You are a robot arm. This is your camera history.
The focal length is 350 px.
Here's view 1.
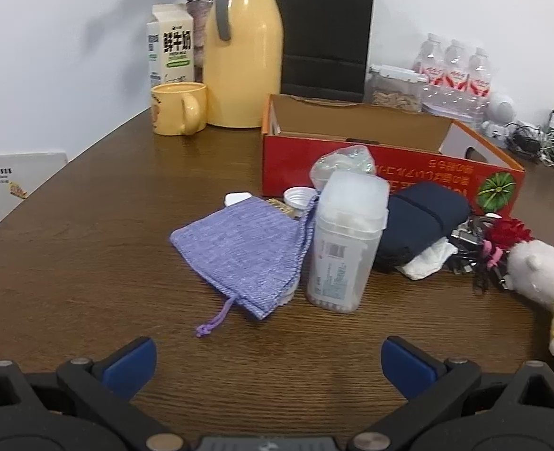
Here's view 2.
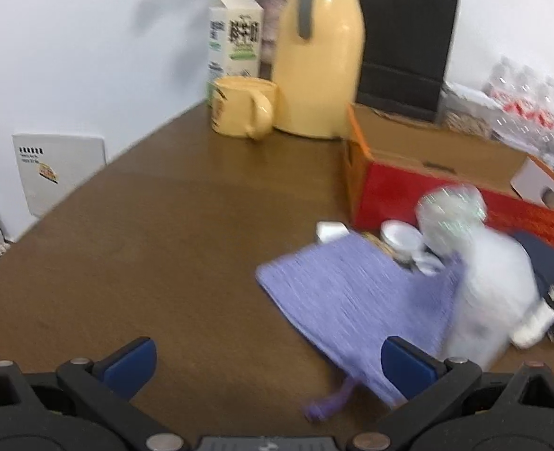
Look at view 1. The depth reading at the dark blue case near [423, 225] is 287 millimeters.
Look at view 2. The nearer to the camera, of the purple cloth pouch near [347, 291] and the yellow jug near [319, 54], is the purple cloth pouch.
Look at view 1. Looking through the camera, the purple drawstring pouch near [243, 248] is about 277 millimeters away.
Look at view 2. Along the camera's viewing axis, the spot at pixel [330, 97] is 515 millimeters out.
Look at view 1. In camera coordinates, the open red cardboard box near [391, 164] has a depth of 360 millimeters.
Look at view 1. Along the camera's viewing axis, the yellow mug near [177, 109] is 532 millimeters out.
